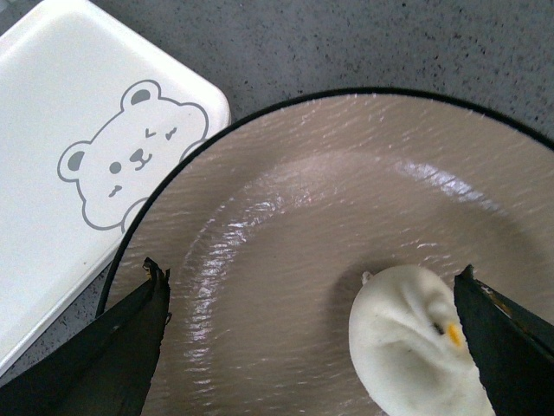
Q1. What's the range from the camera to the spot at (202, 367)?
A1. Depth: 154 mm.

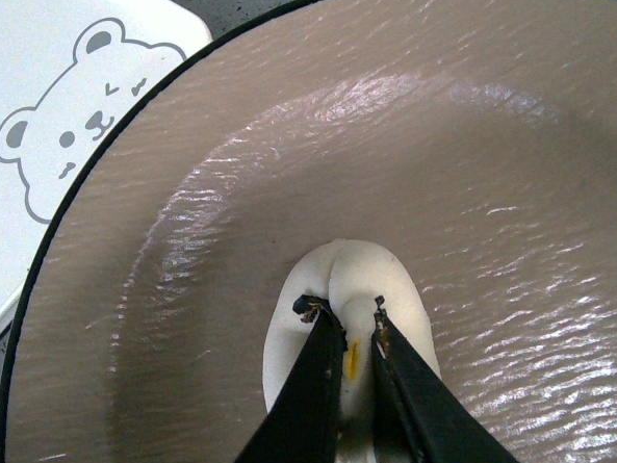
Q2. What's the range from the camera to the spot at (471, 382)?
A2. Depth: 109 mm.

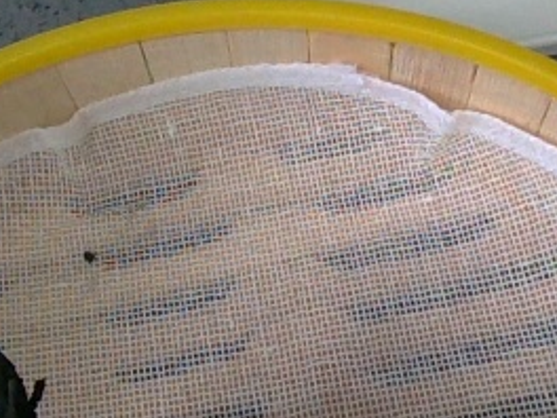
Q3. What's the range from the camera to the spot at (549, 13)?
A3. Depth: 240 mm.

